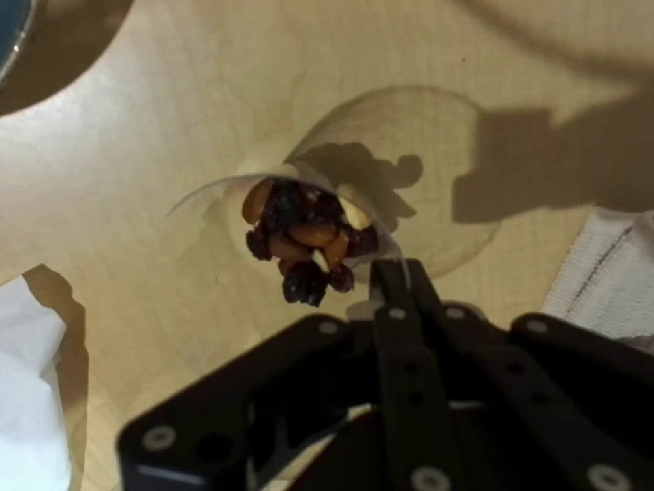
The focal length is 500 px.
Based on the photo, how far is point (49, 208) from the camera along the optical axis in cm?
22.1

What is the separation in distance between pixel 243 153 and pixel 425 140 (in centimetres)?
7.7

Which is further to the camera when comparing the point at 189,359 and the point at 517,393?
the point at 189,359

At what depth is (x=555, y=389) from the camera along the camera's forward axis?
0.307ft

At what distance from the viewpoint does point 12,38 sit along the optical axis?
158 mm

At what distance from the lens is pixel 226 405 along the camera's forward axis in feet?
0.305

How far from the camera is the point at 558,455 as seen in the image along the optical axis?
0.075 m

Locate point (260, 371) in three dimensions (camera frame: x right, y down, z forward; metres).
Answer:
(-0.014, 0.026, 0.103)

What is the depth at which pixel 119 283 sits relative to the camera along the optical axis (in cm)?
23.9

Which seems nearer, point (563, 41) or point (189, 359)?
point (563, 41)

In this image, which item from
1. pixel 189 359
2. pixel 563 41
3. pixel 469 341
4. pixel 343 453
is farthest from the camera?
pixel 189 359

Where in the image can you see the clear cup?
[227, 206]

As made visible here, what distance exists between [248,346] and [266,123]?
115mm

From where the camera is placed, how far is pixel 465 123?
20.7cm

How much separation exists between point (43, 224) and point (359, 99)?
153 mm

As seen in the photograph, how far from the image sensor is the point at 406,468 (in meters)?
0.071

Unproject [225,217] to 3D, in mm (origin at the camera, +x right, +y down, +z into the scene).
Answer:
(-46, -13, 224)
